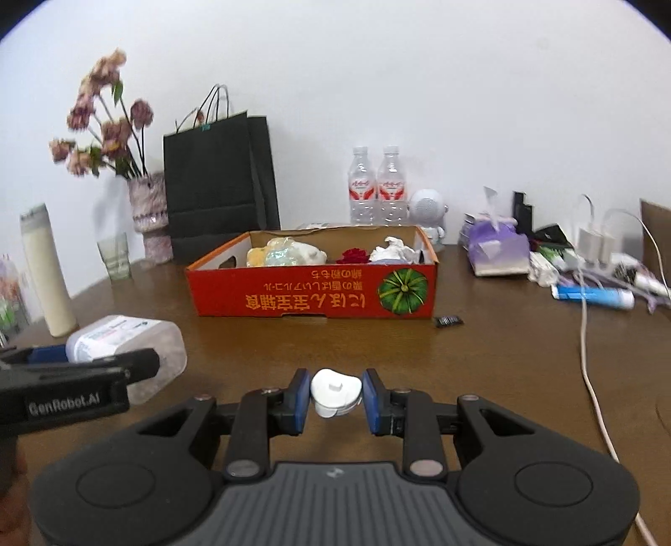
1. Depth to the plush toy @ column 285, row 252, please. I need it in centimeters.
48.1
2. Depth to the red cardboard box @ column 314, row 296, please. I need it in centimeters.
38.3
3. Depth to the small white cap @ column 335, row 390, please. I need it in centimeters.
12.7
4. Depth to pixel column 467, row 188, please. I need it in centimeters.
64.3
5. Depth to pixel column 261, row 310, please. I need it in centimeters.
40.4
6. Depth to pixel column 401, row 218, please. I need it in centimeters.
65.6
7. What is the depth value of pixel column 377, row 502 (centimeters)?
4.7
